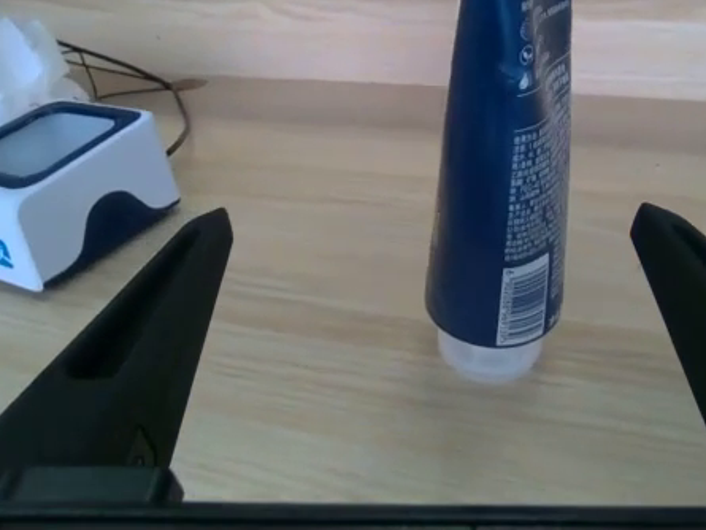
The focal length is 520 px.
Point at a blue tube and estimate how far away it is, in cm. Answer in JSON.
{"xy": [508, 165], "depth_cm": 15.4}
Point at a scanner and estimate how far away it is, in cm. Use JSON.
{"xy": [29, 189], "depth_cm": 26.3}
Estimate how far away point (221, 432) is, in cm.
21.5
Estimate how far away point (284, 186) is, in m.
0.387
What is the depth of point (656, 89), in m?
0.505
